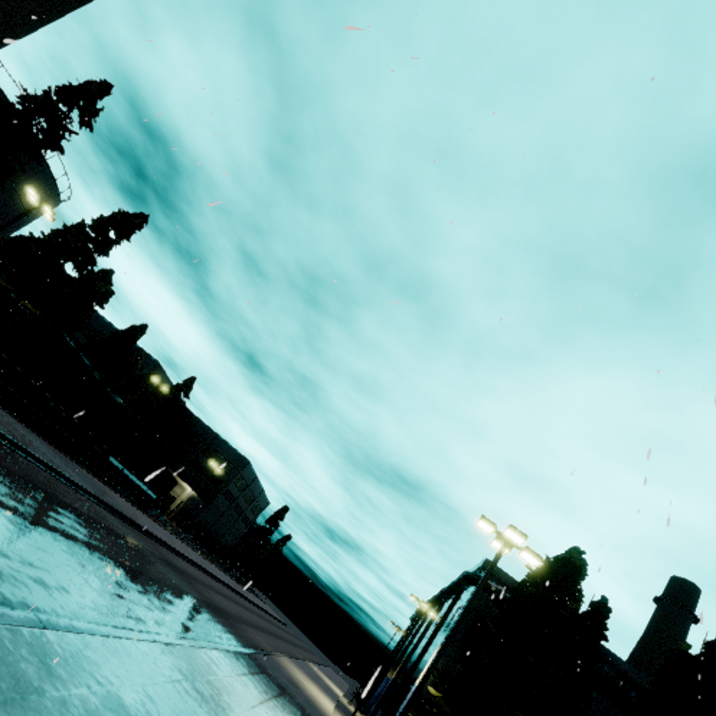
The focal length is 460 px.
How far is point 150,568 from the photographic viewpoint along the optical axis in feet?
70.7

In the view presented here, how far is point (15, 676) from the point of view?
17.6 feet

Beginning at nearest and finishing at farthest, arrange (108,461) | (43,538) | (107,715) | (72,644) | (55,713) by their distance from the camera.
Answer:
(55,713), (107,715), (72,644), (43,538), (108,461)

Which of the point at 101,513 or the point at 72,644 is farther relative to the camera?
the point at 101,513

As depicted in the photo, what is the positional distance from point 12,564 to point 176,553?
31.1 m

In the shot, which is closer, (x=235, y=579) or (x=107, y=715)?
(x=107, y=715)

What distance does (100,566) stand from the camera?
14174 millimetres

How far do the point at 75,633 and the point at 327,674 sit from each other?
68.0 meters

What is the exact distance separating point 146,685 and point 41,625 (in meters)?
2.81

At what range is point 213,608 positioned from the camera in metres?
28.0

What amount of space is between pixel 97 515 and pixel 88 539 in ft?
21.9

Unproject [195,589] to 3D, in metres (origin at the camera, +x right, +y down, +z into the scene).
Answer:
(-10.52, 14.86, 28.18)

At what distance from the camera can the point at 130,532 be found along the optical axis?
26062mm

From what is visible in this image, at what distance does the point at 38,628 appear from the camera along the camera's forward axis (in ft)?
22.4

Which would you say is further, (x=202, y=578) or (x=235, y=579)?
(x=235, y=579)

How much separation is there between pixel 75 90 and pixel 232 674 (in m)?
35.4

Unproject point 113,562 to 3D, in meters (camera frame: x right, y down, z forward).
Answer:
(-9.15, 7.63, 16.14)

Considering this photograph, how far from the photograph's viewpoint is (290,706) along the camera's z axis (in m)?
19.5

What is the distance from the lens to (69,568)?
11.6m

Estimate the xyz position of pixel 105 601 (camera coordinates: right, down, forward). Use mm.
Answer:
(-6882, 6629, 11754)

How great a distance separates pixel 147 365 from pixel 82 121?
4413cm

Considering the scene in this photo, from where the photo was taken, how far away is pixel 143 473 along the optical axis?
39599mm

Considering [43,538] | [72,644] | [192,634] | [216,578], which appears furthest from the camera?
[216,578]
